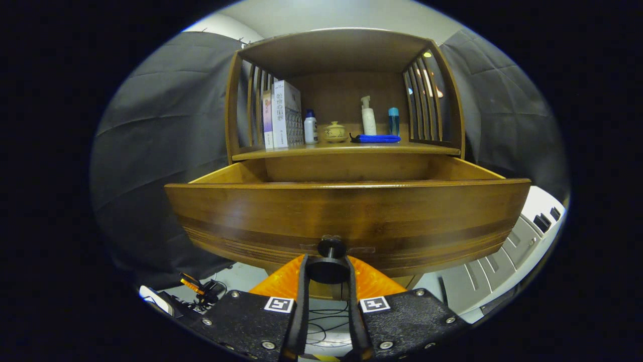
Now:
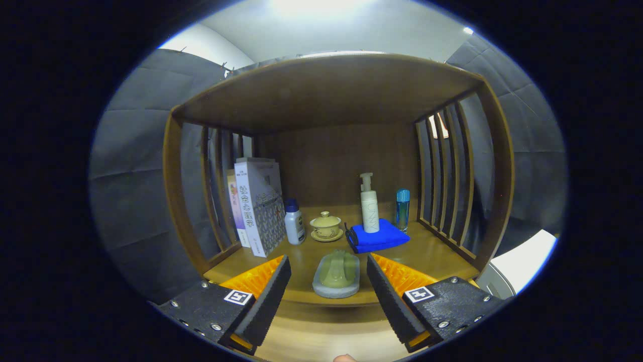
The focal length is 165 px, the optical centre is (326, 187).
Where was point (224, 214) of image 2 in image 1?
[258, 121]
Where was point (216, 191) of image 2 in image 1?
[255, 102]
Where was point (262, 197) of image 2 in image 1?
[291, 105]
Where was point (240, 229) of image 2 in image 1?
[267, 132]
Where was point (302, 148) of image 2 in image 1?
[318, 85]
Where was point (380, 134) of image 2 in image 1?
[376, 78]
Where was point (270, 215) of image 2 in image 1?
[293, 120]
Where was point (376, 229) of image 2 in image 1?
[373, 134]
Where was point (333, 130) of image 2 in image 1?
[341, 74]
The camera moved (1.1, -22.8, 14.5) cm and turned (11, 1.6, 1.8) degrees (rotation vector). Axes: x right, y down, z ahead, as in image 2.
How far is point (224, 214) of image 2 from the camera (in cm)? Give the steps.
Match in image 1: (258, 121)
Lens distortion: too large to triangulate
Depth ≈ 34.2 cm
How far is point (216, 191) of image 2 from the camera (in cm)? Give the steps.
Match in image 1: (255, 102)
Lens distortion: too large to triangulate
Depth ≈ 32.4 cm
